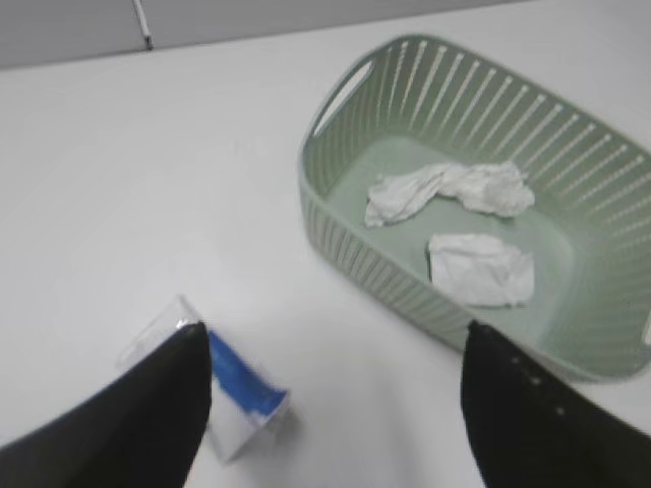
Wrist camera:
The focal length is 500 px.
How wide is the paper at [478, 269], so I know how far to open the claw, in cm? My estimate is 4.9 centimetres.
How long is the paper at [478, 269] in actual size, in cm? My estimate is 7.2 centimetres.
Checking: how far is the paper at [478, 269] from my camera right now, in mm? Approximately 339 millimetres.
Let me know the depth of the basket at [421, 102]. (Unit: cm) I'd say 33.2 centimetres.
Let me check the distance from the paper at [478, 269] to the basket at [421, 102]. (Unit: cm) I'd say 11.9 centimetres.
